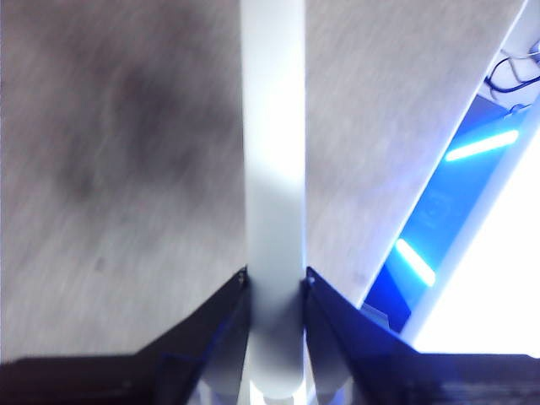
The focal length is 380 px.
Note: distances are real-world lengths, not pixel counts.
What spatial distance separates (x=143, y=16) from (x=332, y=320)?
0.677 feet

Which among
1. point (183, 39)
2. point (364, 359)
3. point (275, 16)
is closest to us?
point (364, 359)

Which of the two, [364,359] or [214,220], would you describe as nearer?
[364,359]

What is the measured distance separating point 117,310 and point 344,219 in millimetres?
148

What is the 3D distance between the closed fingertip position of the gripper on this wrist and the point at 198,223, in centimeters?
10.8

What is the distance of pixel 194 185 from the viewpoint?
0.744ft

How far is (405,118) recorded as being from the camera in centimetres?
22.0

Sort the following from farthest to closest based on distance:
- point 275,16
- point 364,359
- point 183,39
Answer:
point 183,39, point 275,16, point 364,359

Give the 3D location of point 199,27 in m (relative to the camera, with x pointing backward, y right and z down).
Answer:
(-0.220, -0.044, -0.100)

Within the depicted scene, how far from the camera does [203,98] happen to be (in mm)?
223

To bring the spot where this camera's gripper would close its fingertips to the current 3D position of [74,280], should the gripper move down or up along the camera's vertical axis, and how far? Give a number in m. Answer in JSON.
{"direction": "down", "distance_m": 0.020}

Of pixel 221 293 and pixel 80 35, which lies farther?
pixel 80 35

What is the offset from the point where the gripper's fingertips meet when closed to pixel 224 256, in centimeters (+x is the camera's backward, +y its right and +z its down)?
(-9.7, -3.1, 0.5)

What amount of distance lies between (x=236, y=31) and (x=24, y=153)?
14.6cm

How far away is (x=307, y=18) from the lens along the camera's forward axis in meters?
0.217

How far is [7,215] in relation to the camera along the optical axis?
0.771ft

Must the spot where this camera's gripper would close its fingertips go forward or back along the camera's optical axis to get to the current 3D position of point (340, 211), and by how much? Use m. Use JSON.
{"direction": "forward", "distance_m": 0.093}

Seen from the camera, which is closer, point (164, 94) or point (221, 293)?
point (221, 293)

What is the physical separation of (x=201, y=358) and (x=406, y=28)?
21.0 centimetres

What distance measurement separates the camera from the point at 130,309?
23.5cm

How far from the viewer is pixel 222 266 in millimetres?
230

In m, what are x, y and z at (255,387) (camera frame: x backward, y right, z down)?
(-0.117, -0.006, 0.056)

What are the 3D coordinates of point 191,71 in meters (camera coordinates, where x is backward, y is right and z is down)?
(-0.222, -0.049, -0.076)

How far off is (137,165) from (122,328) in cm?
10.0

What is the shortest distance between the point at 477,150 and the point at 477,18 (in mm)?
434

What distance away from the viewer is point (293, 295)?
0.113 meters

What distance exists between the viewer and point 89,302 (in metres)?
0.235
